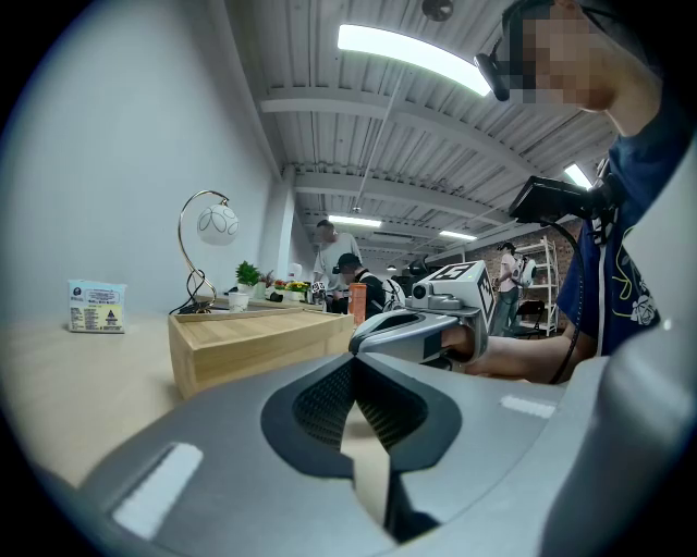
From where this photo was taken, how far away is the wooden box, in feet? approximately 0.5 ft
